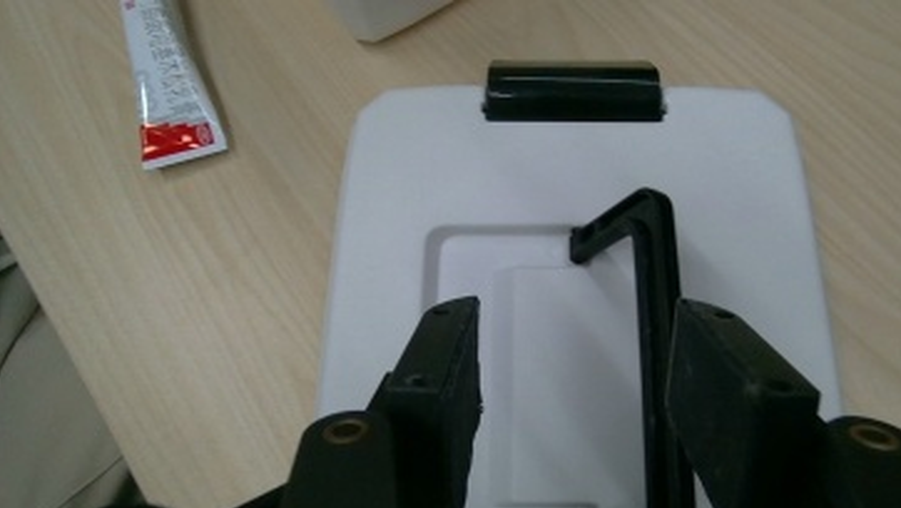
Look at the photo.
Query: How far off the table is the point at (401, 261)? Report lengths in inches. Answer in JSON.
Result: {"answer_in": 1.0}
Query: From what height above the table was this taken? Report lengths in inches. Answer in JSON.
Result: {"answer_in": 8.1}
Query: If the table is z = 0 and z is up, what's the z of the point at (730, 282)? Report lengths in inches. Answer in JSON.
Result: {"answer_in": 1.0}
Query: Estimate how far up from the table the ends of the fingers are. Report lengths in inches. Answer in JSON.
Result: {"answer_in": 3.8}
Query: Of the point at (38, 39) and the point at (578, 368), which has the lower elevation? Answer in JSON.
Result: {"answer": "point at (38, 39)"}
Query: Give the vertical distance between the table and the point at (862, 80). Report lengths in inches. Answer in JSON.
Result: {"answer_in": 0.0}
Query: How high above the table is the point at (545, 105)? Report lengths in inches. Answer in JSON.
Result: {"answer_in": 1.2}
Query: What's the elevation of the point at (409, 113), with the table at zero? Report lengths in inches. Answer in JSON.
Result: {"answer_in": 1.1}
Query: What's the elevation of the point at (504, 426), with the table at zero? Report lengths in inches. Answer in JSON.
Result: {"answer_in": 1.0}
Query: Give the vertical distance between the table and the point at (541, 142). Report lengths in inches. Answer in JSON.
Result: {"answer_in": 1.1}
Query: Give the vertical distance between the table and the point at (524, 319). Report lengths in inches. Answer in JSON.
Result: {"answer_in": 0.9}
